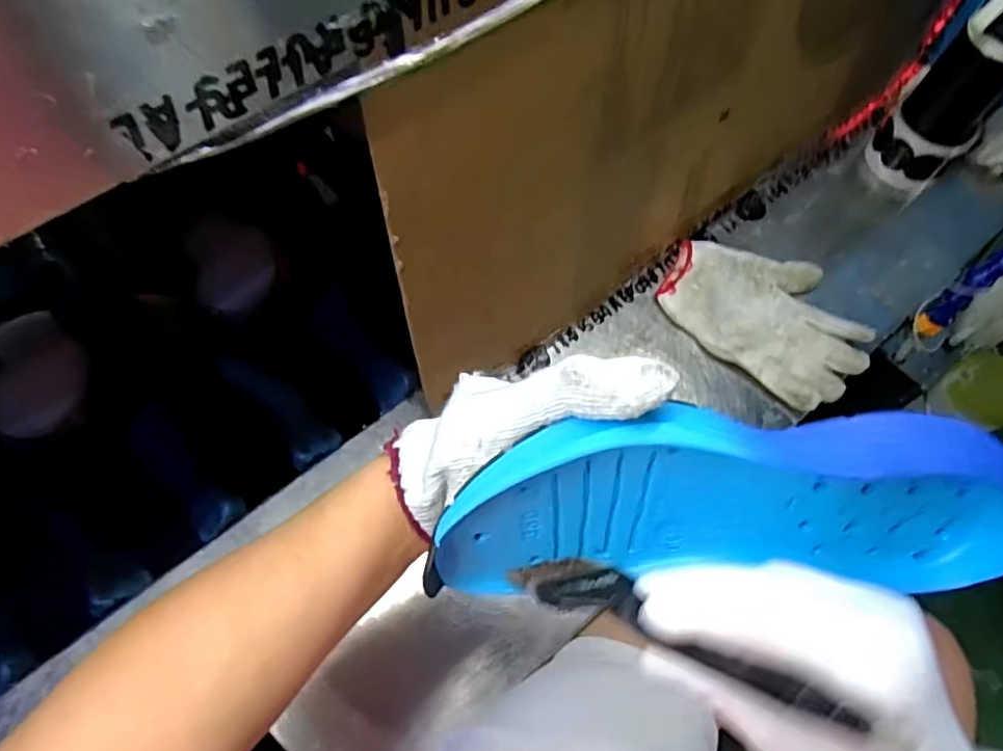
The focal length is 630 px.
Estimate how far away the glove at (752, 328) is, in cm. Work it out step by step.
Edges: (679, 247), (864, 371)
True size ≈ 20.7 cm
Apparent size = sqrt((864 - 679)^2 + (371 - 247)^2) = 223 px
Distance = focal length * true size / apparent size = 630 * 20.7 / 223 = 58.5 cm
